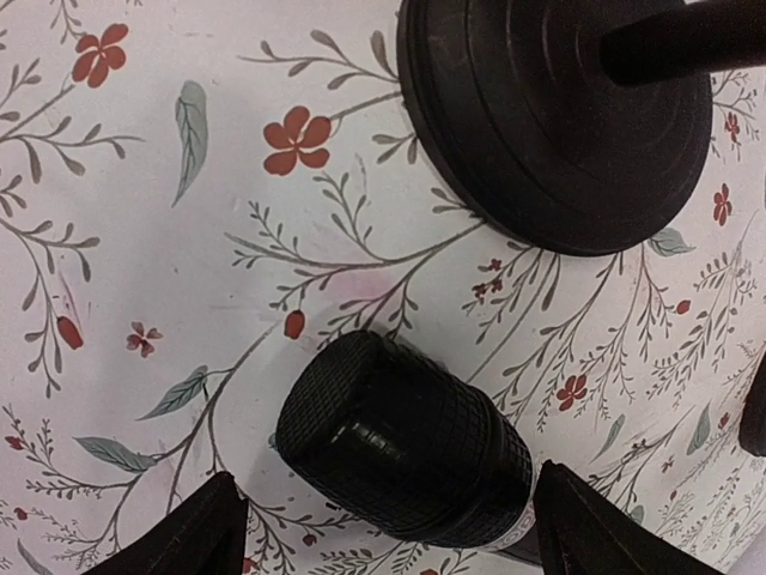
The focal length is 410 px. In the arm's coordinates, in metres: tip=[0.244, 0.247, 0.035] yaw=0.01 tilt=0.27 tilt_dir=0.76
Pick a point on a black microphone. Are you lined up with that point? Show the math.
Black microphone: pixel (401, 437)
Spot straight below the gripper: (390, 493)
Error right in the picture ≈ 0.000 m
Error up in the picture ≈ 0.025 m
Picture right, in the arm's axes = (cos(yaw), sin(yaw)) = (cos(0.01), sin(0.01)) = (1.000, 0.010)
Picture up, in the arm's axes = (-sin(yaw), cos(yaw)) = (-0.010, 1.000)
Move = error right × picture right + error up × picture up = 0.000 × (1.000, 0.010) + 0.025 × (-0.010, 1.000) = (0.000, 0.025) m
Goal = tip + move = (0.244, 0.247) + (0.000, 0.025) = (0.244, 0.272) m
Length of the move = √(0.000² + 0.025²) = 0.025 m
Lined up (within 0.02 m)? 0.025 ≥ 0.02, so no
